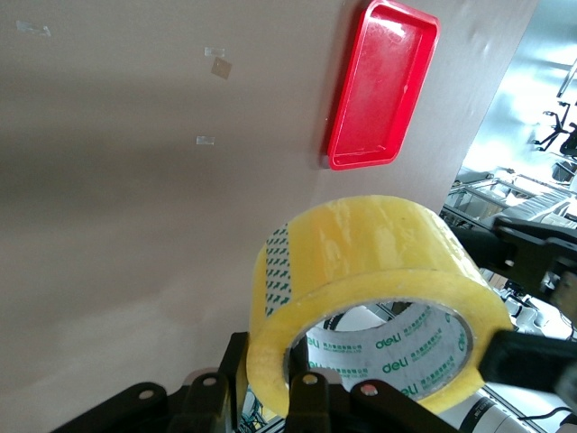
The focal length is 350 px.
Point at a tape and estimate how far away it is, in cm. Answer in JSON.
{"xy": [353, 252], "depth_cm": 12.5}
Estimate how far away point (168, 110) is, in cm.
50.3
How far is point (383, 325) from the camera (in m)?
0.200
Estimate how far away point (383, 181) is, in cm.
100.6
